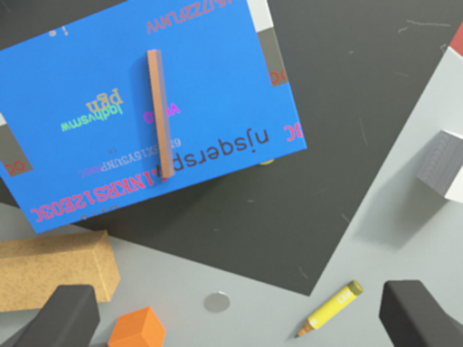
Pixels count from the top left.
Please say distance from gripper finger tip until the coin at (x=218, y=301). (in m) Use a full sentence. Right now, the coin at (x=218, y=301) is 0.268 meters from the gripper tips.
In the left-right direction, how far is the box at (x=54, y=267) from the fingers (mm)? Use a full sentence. The side offset from the fingertips to the box at (x=54, y=267) works out to 149 millimeters to the left.
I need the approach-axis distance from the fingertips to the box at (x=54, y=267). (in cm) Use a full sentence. Along the tool axis, the box at (x=54, y=267) sits beyond the tool tip by 17.1 centimeters.
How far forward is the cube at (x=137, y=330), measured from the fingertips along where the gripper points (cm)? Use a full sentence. The approach depth from the fingertips to the cube at (x=137, y=330) is about 17.5 centimeters.
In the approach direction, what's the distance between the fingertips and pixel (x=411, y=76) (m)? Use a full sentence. Along the tool axis, pixel (x=411, y=76) sits beyond the tool tip by 0.203 meters.
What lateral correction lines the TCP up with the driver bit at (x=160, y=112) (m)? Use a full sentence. The left/right displacement of the driver bit at (x=160, y=112) relative to the tool tip is 0.042 meters to the left.
